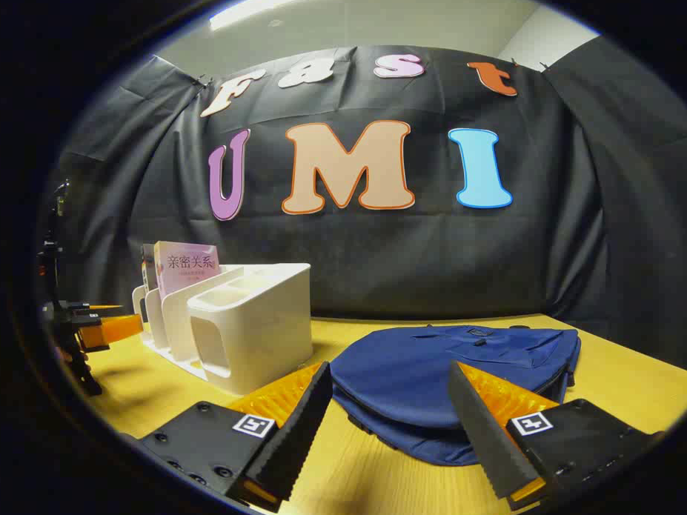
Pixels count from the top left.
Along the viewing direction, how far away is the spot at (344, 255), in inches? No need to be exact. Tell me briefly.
The distance from the camera to the spot at (344, 255) is 26 inches.
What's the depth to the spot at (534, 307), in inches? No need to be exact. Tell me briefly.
The range from the camera to the spot at (534, 307) is 21 inches.
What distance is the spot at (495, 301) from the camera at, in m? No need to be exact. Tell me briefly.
The camera is separated from the spot at (495, 301) by 0.56 metres.
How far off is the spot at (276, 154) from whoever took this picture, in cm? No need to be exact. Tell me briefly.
From the viewpoint of this photo, the spot at (276, 154) is 66 centimetres away.
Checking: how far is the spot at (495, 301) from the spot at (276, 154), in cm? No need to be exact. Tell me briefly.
The spot at (495, 301) and the spot at (276, 154) sit about 83 centimetres from each other.
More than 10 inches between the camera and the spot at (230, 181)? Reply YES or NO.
YES
